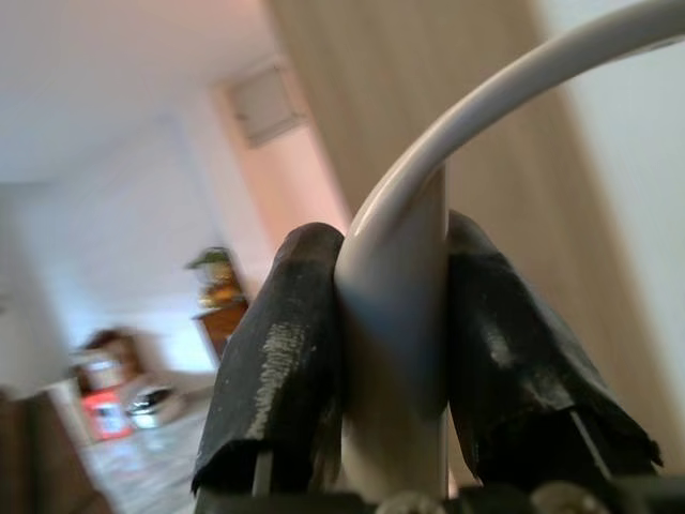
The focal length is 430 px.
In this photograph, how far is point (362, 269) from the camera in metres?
0.07

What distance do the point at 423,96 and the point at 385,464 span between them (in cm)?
79.9

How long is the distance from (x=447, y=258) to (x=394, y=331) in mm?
15

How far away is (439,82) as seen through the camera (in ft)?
2.58

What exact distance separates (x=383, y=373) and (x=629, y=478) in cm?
3.8

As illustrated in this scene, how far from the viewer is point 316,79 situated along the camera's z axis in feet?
2.77

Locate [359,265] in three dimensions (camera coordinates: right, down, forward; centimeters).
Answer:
(0.3, 0.2, 6.8)

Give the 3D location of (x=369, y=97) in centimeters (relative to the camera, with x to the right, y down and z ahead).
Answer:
(5.2, -29.2, 82.3)

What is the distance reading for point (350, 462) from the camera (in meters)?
0.08

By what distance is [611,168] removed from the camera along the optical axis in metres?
0.74

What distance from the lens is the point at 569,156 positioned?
759 millimetres

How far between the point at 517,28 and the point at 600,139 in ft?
0.78

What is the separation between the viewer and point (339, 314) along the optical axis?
0.230ft

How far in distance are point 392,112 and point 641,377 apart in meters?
0.67

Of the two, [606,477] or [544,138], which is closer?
[606,477]

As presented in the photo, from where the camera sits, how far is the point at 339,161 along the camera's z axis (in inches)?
33.67

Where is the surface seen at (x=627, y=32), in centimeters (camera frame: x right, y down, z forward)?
(4.6, -3.5, 6.9)

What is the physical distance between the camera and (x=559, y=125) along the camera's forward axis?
755 mm

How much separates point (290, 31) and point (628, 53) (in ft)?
2.89

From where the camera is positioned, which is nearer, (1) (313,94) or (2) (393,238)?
(2) (393,238)

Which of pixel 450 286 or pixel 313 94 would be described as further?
pixel 313 94
